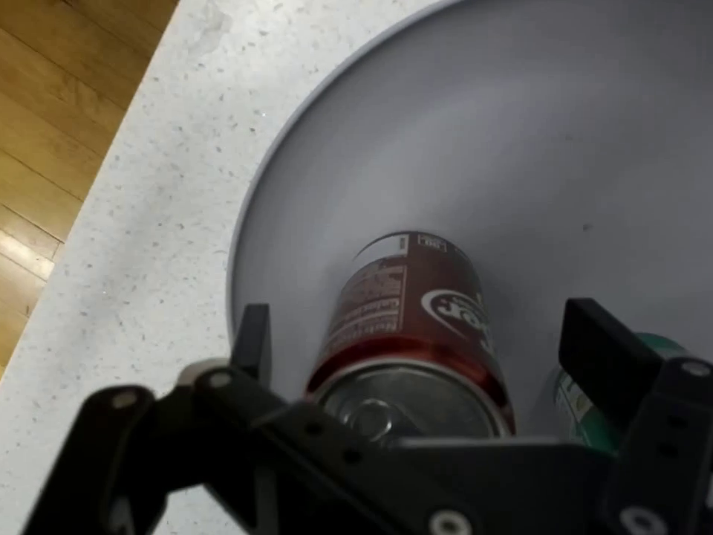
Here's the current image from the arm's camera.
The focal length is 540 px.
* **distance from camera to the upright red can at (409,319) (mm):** 148
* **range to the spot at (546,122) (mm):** 207
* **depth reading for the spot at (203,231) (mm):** 236
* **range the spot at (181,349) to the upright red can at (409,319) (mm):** 152
